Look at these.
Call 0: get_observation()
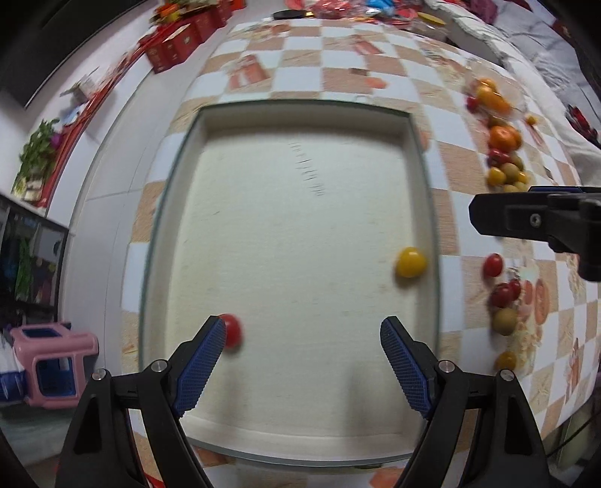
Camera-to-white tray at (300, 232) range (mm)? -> 179 mm
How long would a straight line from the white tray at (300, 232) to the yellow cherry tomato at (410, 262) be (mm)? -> 86 mm
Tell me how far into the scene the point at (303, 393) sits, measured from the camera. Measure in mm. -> 152 mm
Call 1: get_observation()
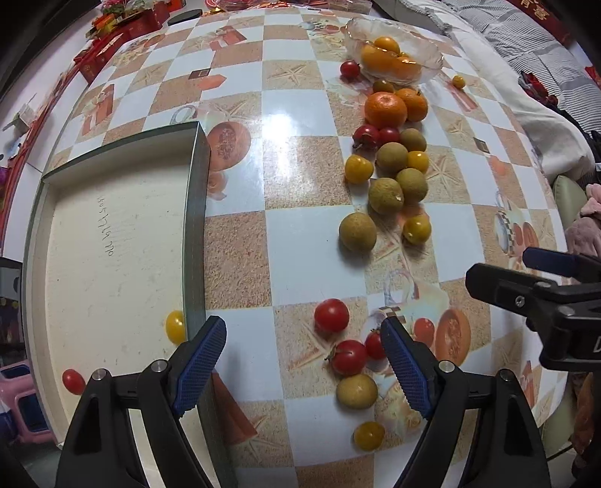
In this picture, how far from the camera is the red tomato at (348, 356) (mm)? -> 127 mm
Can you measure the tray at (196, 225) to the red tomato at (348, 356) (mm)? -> 125 mm
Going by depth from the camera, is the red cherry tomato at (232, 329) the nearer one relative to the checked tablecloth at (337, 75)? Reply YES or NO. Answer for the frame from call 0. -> YES
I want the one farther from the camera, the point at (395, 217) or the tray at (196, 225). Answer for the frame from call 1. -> the point at (395, 217)
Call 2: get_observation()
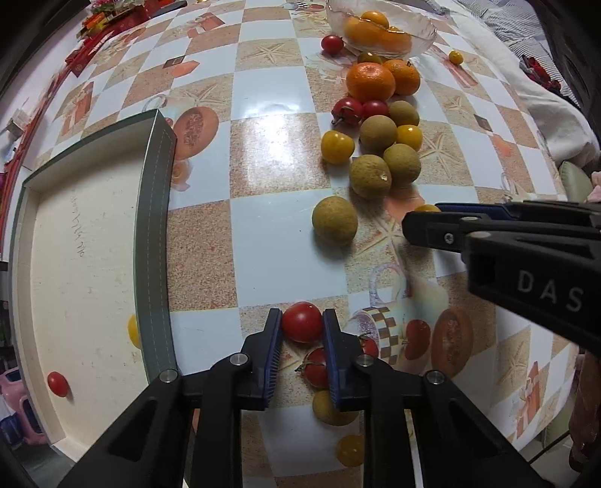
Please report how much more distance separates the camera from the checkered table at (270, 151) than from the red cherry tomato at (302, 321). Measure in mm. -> 30 mm
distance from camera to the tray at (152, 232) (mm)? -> 111 mm
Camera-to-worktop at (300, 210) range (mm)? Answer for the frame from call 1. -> 162 mm
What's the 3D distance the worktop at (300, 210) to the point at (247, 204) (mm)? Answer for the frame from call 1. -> 39 mm
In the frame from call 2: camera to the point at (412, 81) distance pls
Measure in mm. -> 135 mm
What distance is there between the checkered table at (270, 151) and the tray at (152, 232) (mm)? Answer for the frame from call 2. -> 91 mm
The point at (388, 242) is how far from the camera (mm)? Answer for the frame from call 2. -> 138 mm
